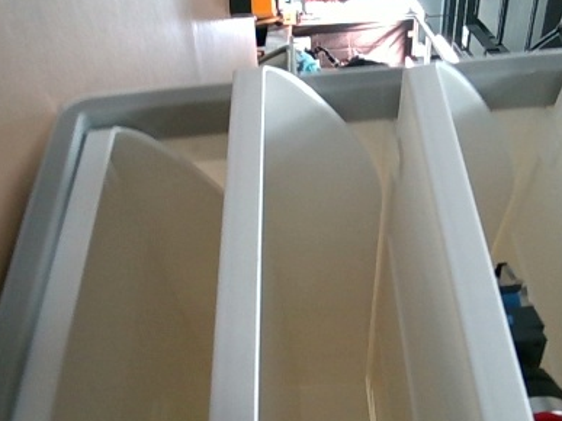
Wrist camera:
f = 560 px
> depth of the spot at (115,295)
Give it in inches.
9.1 in.
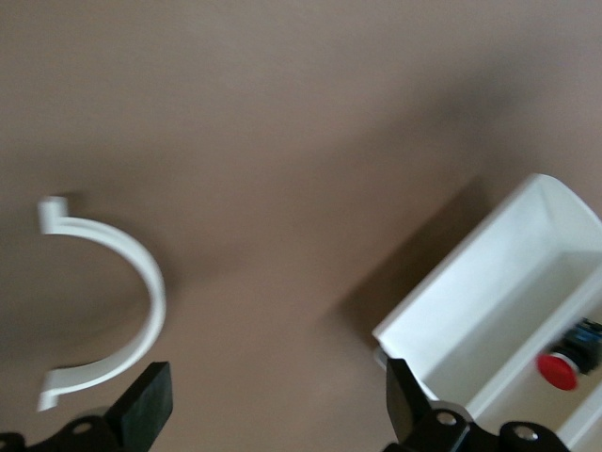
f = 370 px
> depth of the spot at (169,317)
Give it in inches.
14.6 in.
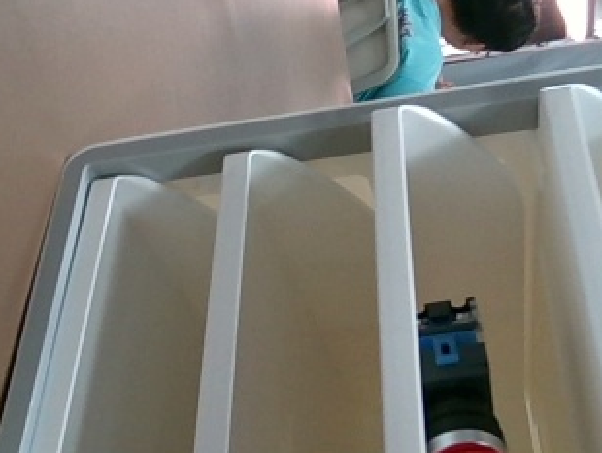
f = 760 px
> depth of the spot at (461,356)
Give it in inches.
10.8 in.
